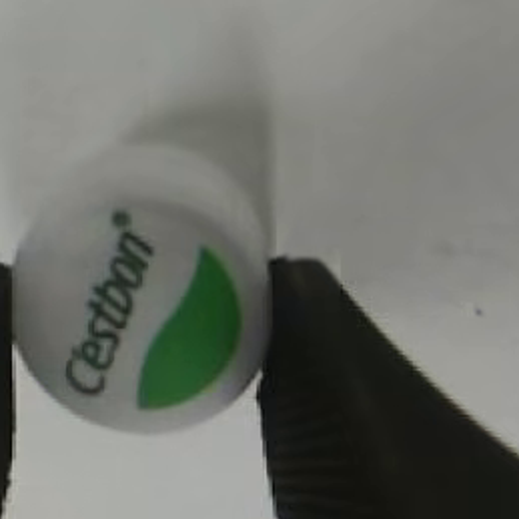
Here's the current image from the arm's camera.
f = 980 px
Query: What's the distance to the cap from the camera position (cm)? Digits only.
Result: 11.3
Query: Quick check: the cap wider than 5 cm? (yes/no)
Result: no
